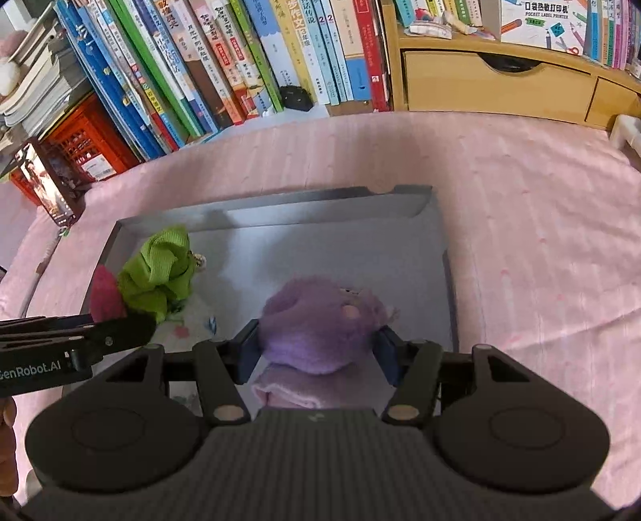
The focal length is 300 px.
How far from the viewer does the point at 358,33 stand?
0.25 metres

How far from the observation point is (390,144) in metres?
0.27

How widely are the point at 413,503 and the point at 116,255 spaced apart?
1.025ft

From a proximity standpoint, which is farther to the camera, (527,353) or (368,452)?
(527,353)

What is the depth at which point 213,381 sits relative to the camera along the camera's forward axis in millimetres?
69

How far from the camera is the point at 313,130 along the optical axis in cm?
30.6

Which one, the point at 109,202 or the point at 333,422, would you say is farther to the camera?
the point at 109,202

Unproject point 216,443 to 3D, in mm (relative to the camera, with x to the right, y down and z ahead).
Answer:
(-19, 35, 45)

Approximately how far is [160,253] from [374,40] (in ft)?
0.90

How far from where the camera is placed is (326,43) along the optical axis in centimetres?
26.9

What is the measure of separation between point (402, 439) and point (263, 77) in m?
0.37

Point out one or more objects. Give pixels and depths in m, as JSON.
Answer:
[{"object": "shallow grey tray", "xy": [305, 209], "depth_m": 0.224}, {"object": "pink cloth", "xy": [521, 200], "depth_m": 0.204}, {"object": "purple plush", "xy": [317, 321], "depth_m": 0.120}]

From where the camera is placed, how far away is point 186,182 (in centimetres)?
31.4

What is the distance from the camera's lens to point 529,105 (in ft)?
0.77

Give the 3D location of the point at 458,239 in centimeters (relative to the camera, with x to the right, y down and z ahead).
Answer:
(10.3, -1.2, 20.2)

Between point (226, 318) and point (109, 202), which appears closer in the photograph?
point (226, 318)

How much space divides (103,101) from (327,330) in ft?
1.34

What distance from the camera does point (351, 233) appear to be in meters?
0.22
